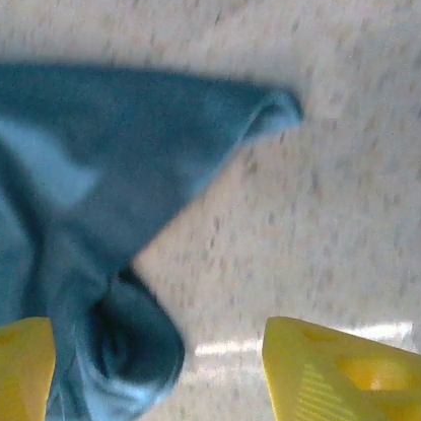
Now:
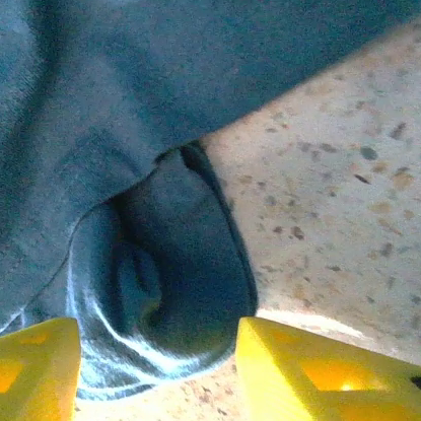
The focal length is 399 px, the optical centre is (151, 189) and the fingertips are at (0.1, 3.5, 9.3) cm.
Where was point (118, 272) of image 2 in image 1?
[102, 348]
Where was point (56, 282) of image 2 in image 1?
[73, 367]
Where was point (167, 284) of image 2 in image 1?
[131, 348]
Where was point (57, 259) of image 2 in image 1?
[72, 350]
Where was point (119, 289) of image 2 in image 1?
[103, 358]
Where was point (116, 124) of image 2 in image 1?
[81, 268]
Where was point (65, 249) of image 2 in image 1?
[75, 343]
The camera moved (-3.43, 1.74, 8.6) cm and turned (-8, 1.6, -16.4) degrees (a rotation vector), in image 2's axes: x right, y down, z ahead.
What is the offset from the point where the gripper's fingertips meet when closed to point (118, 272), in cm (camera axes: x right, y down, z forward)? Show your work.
Same point in image 1: (102, 348)
Lens distortion: small
With the camera's turn undone = (102, 348) rotated by (8, -1.6, 16.4) degrees = (59, 267)
Parallax in x = 59 - 118 = -59 px
Pixels from centre = 59 - 151 = -92 px
Depth = (focal length × move right - pixels from centre × move ahead) / parallax = (399 × (-3.43) - (-92) × 8.6) / (-59) = (-1368.57 - (-791.2)) / (-59) = -577.37 / (-59) = 9.8 cm
Right of the camera = (x - centre x) × depth / focal length = (118 - 151) × 9.8 / 399 = -0.8 cm
Down from the camera = (y - centre y) × depth / focal length = (272 - 189) × 9.8 / 399 = 2.0 cm
From the fingertips = (right, down, depth) - fingertips = (-0.8, 2.0, 9.8) - (0.1, 3.5, 9.3) = (-0.9, -1.5, 0.5) cm
Would closing now pinch that exact spot? maybe
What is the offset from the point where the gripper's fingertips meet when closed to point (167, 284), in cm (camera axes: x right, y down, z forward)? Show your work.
Same point in image 1: (131, 348)
Lens distortion: small
With the camera's turn undone = (131, 348) rotated by (8, -1.6, 16.4) degrees = (86, 275)
Parallax in x = 86 - 167 = -81 px
Pixels from centre = 86 - 151 = -65 px
Depth = (focal length × move right - pixels from centre × move ahead) / parallax = (399 × (-3.43) - (-65) × 8.6) / (-81) = (-1368.57 - (-559)) / (-81) = -809.57 / (-81) = 10.0 cm
Right of the camera = (x - centre x) × depth / focal length = (167 - 151) × 10.0 / 399 = 0.4 cm
Down from the camera = (y - centre y) × depth / focal length = (284 - 189) × 10.0 / 399 = 2.4 cm
From the fingertips = (right, down, depth) - fingertips = (0.4, 2.4, 10.0) - (0.1, 3.5, 9.3) = (0.3, -1.1, 0.7) cm
Would closing now pinch that exact spot? maybe
